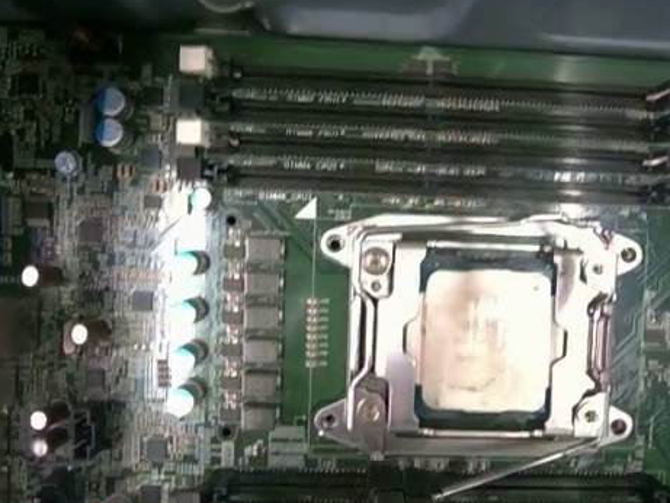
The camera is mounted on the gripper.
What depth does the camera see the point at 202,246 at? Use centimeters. I'd say 18.3 cm.
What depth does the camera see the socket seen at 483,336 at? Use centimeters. I'd say 17.5 cm.
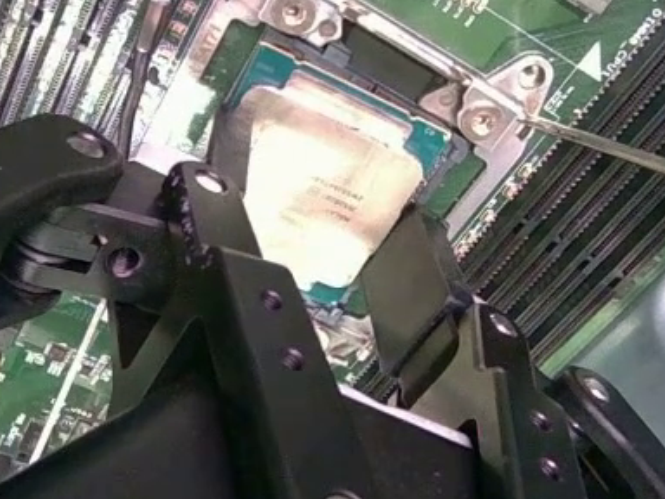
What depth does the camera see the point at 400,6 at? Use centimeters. I'd say 14.1 cm.
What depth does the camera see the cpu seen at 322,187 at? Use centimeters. I'd say 15.1 cm.
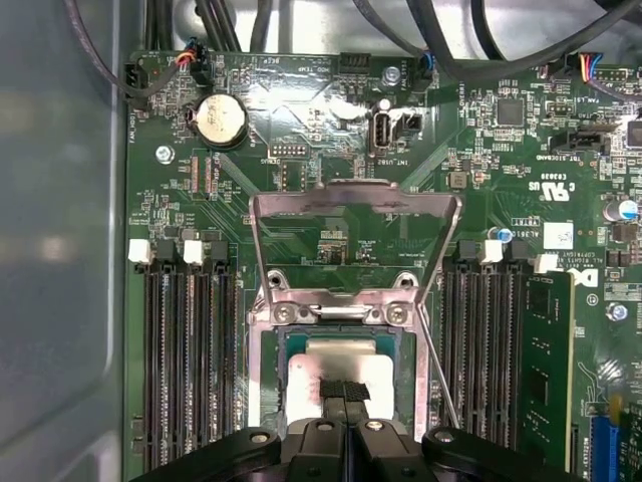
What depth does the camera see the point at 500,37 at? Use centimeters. I'd say 18.6 cm.
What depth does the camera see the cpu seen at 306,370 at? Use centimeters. I'd say 16.3 cm.
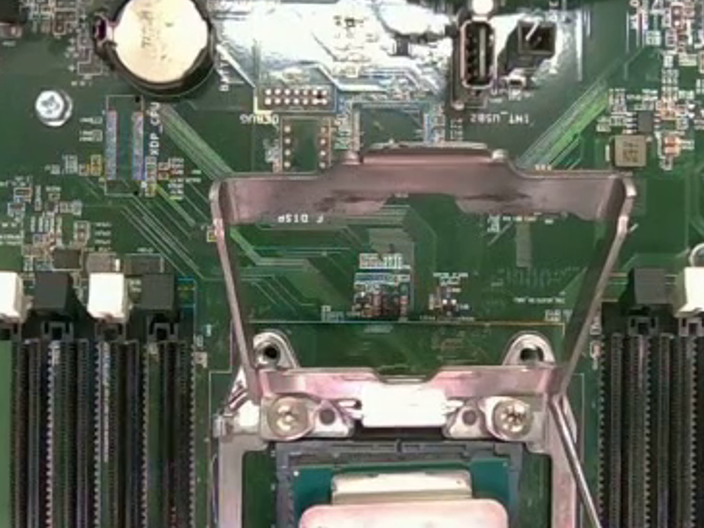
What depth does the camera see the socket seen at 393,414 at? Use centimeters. I'd say 16.0 cm.
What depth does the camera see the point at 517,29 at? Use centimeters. I'd say 16.1 cm.
